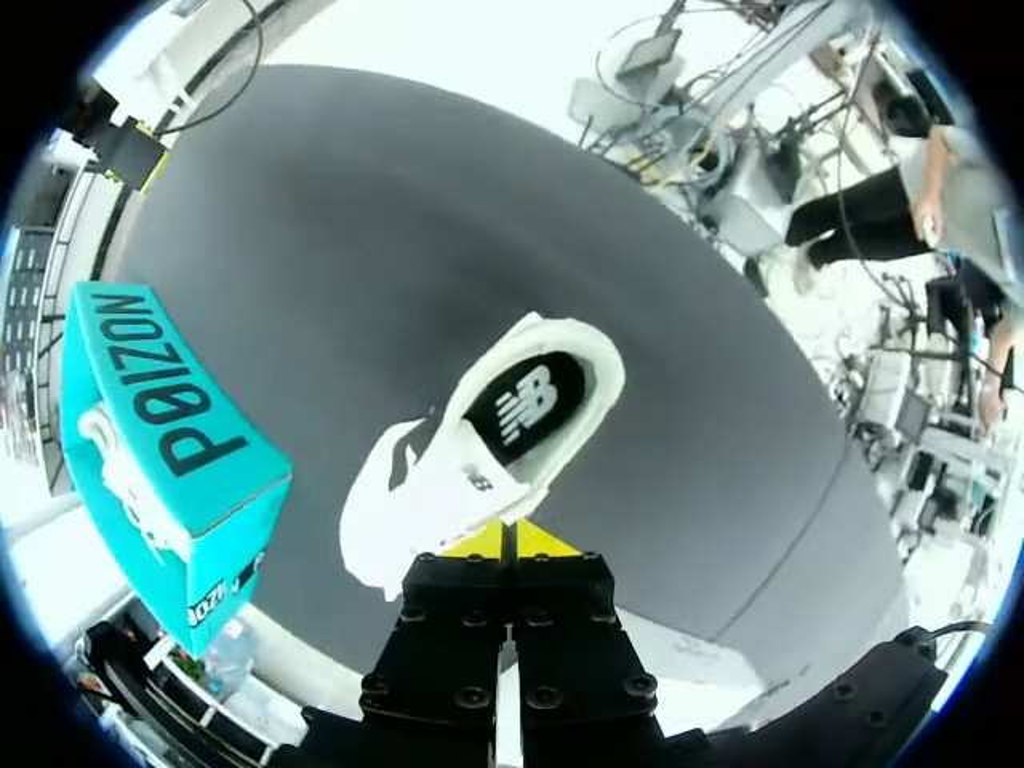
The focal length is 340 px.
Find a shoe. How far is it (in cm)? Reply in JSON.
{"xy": [464, 464], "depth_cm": 19.4}
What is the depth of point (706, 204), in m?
0.827
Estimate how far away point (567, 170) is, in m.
0.260
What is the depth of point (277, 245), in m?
0.258
